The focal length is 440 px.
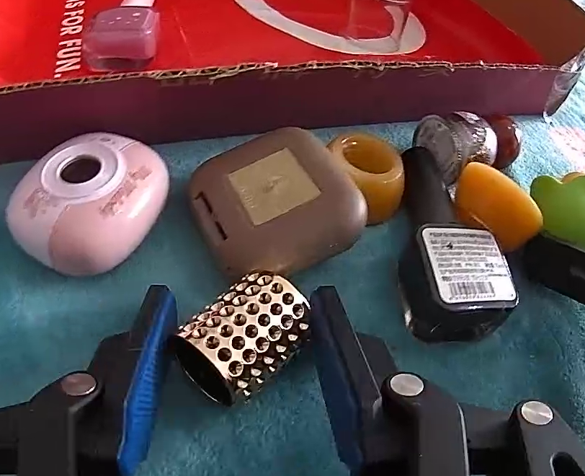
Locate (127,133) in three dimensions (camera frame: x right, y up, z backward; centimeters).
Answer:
(-6.1, 3.8, -15.2)

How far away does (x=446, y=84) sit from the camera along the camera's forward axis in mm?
178

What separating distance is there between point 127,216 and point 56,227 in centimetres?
2.1

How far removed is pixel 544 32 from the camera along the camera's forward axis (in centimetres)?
22.7

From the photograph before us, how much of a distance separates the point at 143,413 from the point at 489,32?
303 millimetres

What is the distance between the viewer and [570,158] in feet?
0.723

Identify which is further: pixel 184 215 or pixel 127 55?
pixel 127 55

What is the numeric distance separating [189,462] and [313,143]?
10.4cm

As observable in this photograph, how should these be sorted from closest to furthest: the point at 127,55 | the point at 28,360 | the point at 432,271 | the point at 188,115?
the point at 28,360 → the point at 432,271 → the point at 188,115 → the point at 127,55

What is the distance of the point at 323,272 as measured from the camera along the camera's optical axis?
14.5 centimetres

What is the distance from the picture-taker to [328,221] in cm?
13.2

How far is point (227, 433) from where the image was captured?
107mm

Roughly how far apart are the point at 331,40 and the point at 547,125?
0.146 metres

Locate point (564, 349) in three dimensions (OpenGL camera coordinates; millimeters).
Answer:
(102, -44, -141)

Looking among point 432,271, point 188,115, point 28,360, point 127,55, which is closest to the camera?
point 28,360

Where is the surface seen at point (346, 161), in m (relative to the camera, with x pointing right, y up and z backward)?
(0.020, 0.027, -0.155)

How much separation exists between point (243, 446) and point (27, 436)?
0.194 feet

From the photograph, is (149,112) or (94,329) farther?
(149,112)

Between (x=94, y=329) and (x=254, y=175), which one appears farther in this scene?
(x=254, y=175)

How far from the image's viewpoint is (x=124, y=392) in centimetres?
7.8

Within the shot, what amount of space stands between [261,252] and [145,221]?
35 mm

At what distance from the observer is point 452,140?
170 millimetres

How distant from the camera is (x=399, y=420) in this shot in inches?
3.05
